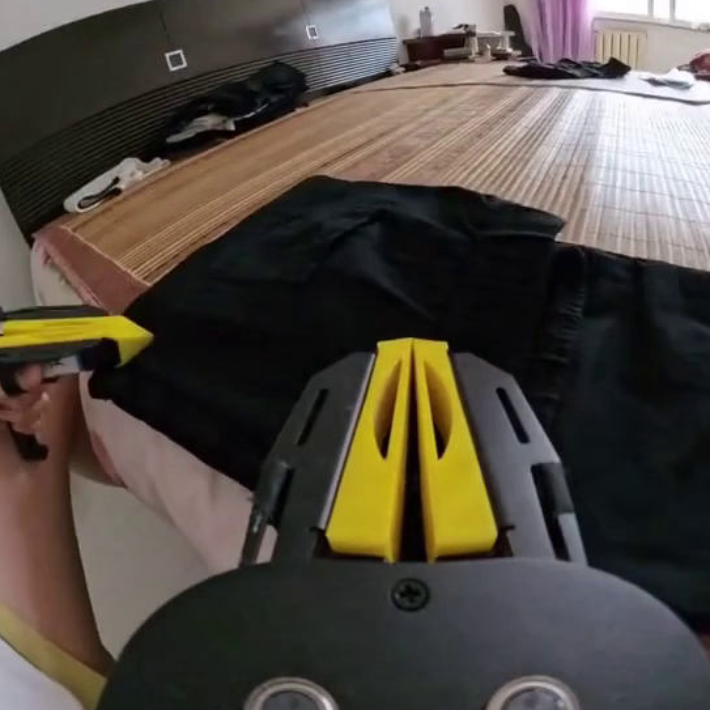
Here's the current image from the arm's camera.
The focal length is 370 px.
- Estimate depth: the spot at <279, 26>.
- around 5.3 ft
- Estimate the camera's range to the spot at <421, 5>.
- around 7.6 ft
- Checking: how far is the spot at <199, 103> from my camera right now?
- around 3.6 ft
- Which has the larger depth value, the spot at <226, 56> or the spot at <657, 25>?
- the spot at <657, 25>
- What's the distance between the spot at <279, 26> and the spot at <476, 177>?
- around 6.9 ft
